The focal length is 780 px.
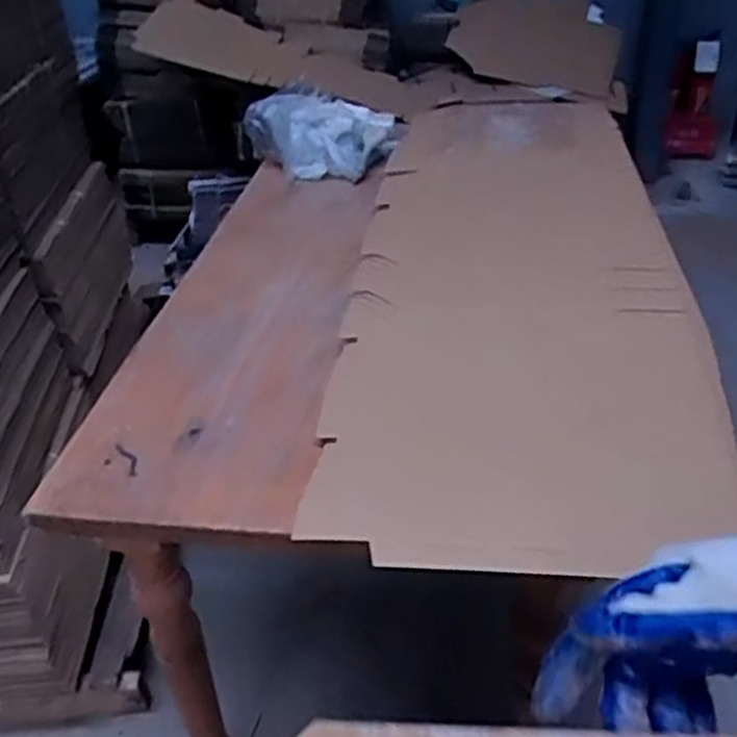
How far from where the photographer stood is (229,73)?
2.090m

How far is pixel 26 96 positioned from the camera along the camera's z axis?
137.6cm

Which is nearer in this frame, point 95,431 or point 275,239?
point 95,431

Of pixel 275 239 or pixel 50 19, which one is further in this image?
pixel 50 19

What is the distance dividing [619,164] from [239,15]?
1.397m

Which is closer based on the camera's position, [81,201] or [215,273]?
[215,273]

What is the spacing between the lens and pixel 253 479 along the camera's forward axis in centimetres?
78.7

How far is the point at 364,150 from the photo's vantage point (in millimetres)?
1403

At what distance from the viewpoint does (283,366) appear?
0.942m

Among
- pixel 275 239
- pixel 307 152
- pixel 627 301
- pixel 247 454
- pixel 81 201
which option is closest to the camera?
pixel 247 454

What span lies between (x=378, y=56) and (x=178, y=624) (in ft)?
6.287

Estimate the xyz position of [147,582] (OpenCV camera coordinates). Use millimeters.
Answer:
(-272, 263, 955)

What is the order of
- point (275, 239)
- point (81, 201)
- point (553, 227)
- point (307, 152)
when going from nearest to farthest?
point (553, 227), point (275, 239), point (307, 152), point (81, 201)

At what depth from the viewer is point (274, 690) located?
137.0 centimetres

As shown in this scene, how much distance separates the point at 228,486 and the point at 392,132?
2.983ft

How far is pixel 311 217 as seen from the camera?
1.288m

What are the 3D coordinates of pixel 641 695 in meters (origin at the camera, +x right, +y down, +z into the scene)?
(0.134, 0.161, 0.381)

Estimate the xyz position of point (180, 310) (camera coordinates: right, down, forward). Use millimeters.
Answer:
(-264, -81, 1088)

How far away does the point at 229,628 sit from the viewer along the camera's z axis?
1.355 m

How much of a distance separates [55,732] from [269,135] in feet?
3.721

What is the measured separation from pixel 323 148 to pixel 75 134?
0.616 m

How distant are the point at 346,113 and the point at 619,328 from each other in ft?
2.293

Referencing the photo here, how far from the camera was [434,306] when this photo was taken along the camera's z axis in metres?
1.002
